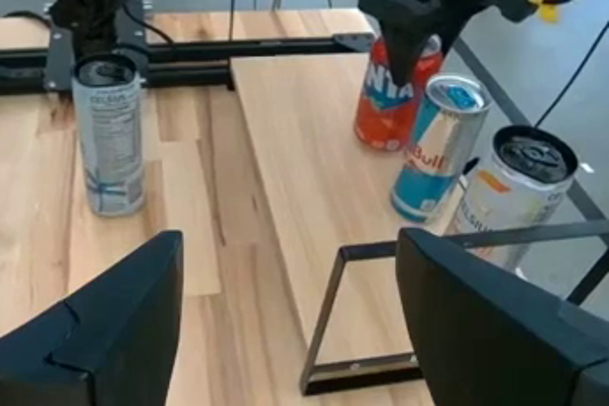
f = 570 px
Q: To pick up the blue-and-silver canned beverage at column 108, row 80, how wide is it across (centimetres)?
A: About 5.2 cm.
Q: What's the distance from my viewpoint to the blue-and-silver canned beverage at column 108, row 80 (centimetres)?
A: About 48.5 cm.
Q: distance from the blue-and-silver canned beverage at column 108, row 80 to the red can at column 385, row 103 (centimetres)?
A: About 25.5 cm.
